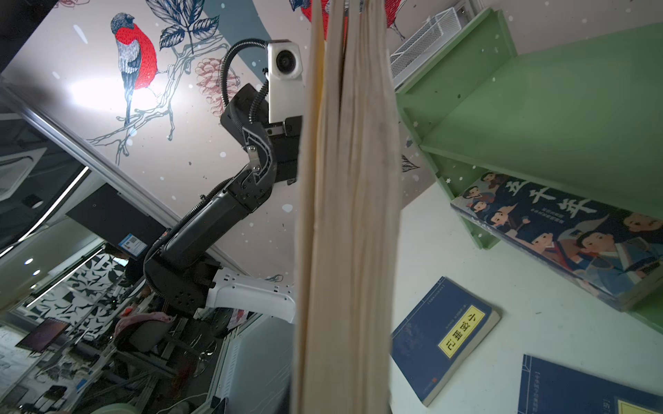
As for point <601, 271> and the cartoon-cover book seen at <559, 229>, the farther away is the cartoon-cover book seen at <559, 229>.
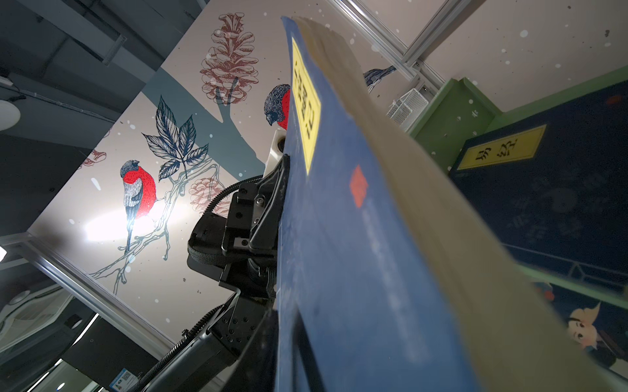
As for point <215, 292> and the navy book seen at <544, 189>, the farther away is point <215, 292>.
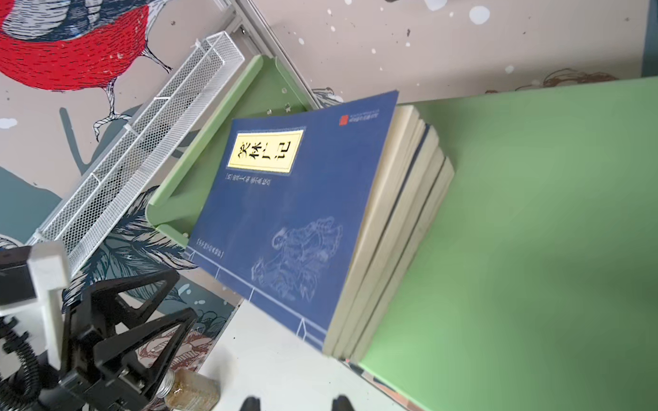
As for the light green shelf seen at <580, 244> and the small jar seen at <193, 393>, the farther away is the small jar.
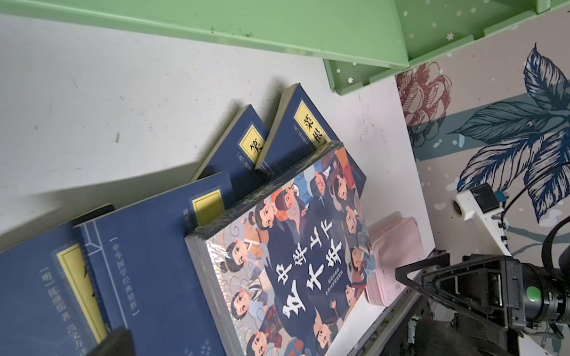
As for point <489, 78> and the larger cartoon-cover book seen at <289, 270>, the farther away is point <489, 78>.
